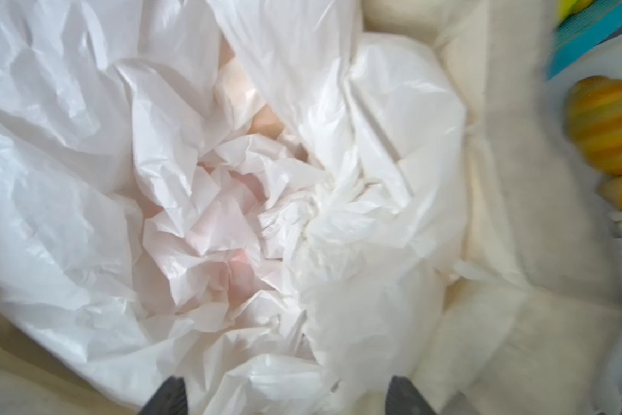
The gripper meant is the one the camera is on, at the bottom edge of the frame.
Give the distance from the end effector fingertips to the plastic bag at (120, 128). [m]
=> 0.103
